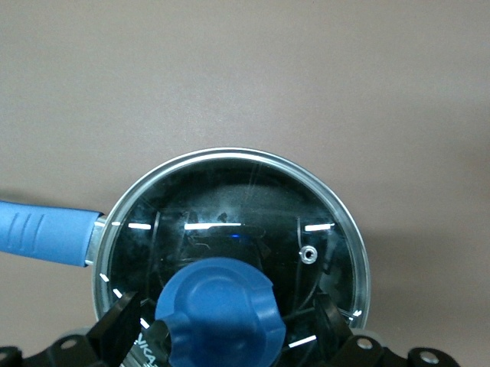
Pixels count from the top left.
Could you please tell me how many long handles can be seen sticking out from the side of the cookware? There is one long handle visible.
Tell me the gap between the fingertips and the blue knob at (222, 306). 33 mm away.
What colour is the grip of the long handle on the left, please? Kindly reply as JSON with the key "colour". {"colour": "blue"}
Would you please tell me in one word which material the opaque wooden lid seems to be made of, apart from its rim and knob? Glass
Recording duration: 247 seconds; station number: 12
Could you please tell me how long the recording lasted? The recording lasted 247 seconds.
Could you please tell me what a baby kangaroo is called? A joey
